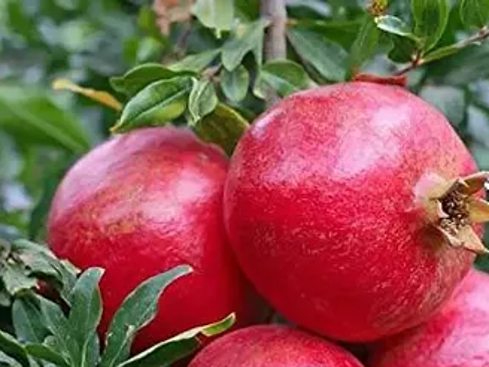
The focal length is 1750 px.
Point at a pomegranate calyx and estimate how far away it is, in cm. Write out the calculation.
Pixel: (459, 208)
Endpoints: (421, 179), (488, 249)
Span in pixels = √((488 - 421)² + (249 - 179)²) = 97 px
Physical span ≈ 3.3 cm
Depth = focal length × physical span / span in pixels = 1750 × 3.3 / 97 = 59.5 cm
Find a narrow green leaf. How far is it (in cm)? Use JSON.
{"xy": [166, 352], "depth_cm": 57.7}
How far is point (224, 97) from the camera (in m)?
0.660
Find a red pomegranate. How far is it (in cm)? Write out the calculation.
Pixel: (355, 209)
Endpoints: (233, 155), (471, 263)
Span in pixels = √((471 - 233)² + (263 - 155)²) = 261 px
Physical span ≈ 8.9 cm
Depth = focal length × physical span / span in pixels = 1750 × 8.9 / 261 = 59.7 cm
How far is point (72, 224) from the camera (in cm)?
62.8
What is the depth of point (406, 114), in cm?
59.6
